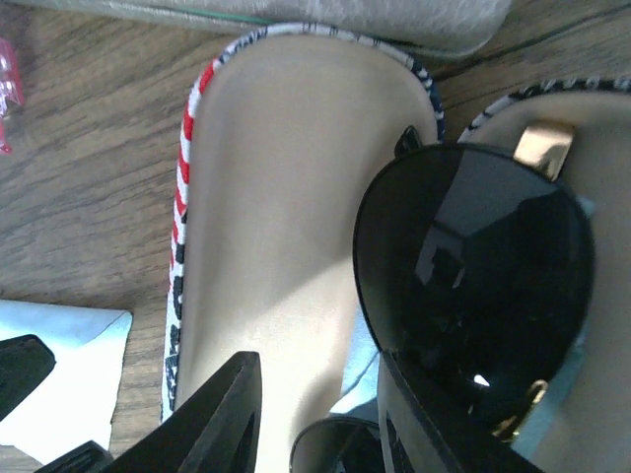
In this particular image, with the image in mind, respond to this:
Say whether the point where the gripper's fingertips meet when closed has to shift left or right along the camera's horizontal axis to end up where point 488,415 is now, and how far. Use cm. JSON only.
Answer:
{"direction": "right", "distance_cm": 3.4}

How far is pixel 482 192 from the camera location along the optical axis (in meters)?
0.075

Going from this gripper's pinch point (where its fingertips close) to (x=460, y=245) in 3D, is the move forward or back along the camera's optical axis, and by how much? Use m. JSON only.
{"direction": "back", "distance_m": 0.017}

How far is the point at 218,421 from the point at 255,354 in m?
0.029

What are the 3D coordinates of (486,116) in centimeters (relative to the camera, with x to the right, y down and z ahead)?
(3.8, -2.6, 8.3)

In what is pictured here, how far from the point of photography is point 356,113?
0.273ft

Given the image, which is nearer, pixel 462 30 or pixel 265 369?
pixel 462 30

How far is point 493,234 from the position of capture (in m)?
0.075

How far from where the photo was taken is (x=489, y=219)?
0.075 metres

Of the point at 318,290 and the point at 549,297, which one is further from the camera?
the point at 318,290

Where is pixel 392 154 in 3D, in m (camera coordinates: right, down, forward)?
(0.019, -0.020, 0.092)

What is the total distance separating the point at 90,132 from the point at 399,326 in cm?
12.1

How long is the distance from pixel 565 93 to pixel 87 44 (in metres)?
0.135

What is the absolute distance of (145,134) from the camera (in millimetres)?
126

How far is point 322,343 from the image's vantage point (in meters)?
0.109

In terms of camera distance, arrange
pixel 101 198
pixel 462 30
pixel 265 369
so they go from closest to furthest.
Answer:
pixel 462 30
pixel 265 369
pixel 101 198

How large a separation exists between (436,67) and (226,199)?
0.062 m

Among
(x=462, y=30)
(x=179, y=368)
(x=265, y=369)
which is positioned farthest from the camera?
(x=265, y=369)

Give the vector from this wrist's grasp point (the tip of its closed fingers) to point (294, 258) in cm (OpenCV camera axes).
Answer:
(-0.6, -2.9, 0.3)

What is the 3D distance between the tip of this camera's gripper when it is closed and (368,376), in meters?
0.019

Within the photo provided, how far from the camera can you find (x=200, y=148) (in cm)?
7.0

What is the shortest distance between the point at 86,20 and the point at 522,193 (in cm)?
13.5

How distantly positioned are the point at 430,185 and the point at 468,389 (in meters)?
0.043

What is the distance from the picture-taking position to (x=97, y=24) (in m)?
0.119

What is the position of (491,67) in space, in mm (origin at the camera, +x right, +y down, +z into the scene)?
(43, -41, 92)

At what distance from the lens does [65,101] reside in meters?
0.131
